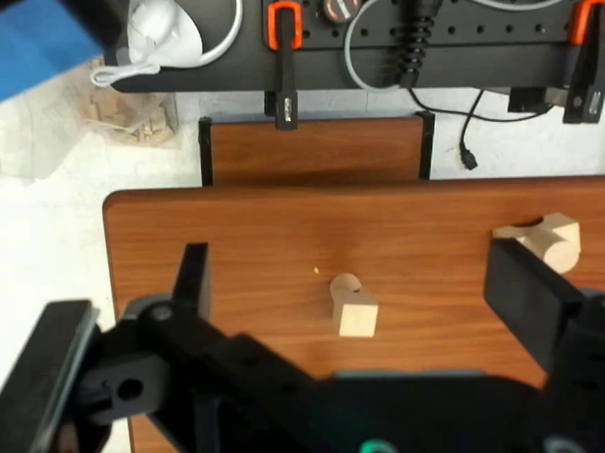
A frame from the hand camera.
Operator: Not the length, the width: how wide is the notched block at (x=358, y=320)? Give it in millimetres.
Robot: approx. 40mm
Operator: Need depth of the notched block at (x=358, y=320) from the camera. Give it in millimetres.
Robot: approx. 448mm
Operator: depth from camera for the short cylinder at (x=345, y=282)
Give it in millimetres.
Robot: approx. 477mm
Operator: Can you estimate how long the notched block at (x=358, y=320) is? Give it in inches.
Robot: approx. 2.4in
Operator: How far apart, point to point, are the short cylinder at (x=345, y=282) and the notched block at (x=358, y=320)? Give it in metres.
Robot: approx. 0.042m
